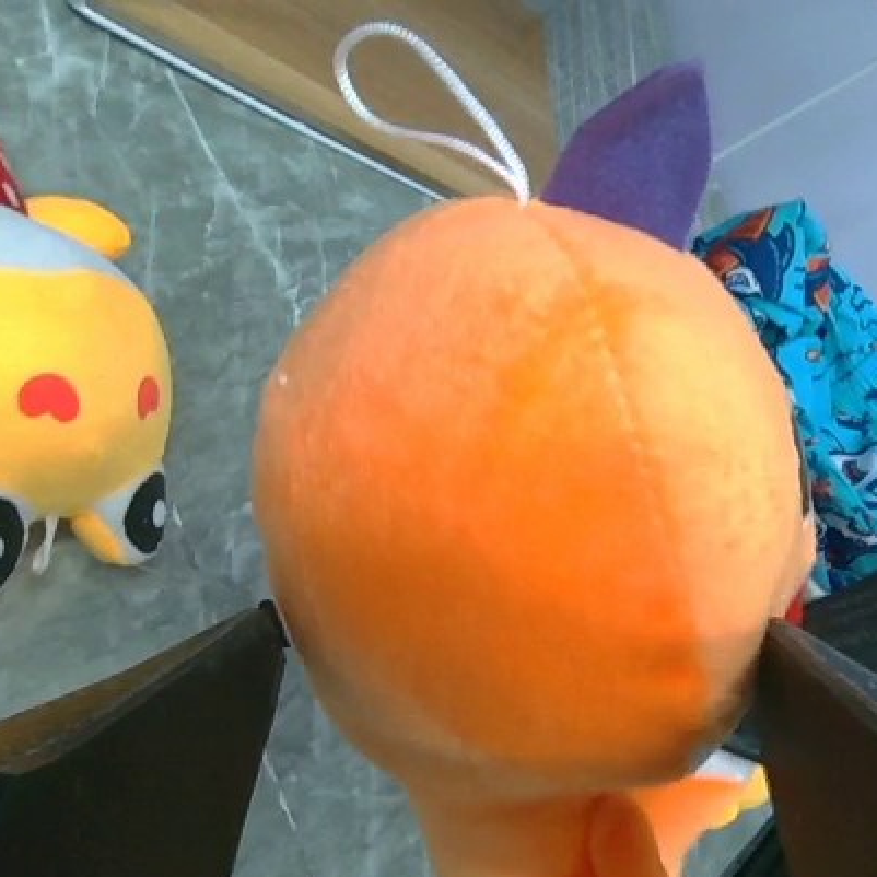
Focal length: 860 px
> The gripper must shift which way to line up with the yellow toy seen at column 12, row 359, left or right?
left
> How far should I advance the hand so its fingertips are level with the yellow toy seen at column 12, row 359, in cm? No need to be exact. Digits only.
10
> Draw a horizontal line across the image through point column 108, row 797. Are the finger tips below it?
no
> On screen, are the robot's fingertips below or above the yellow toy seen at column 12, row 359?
below
